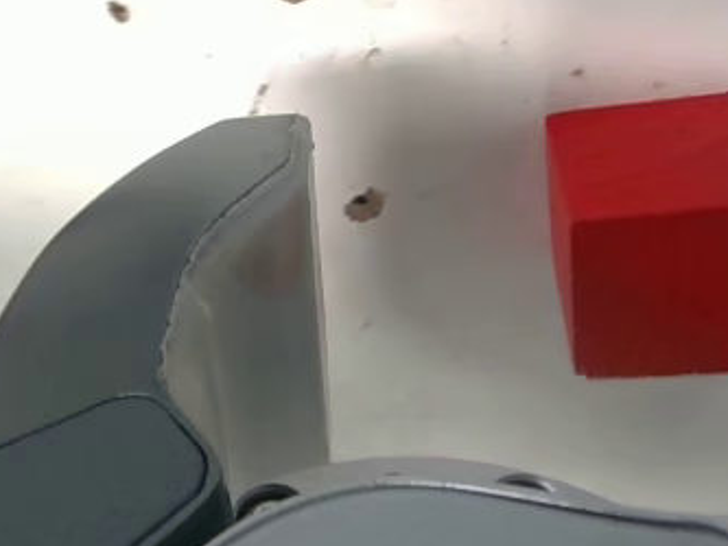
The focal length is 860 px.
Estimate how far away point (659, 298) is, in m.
0.150
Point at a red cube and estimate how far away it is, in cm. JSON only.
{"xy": [678, 234], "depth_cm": 14.3}
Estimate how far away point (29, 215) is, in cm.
21.5
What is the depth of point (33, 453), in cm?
7.2
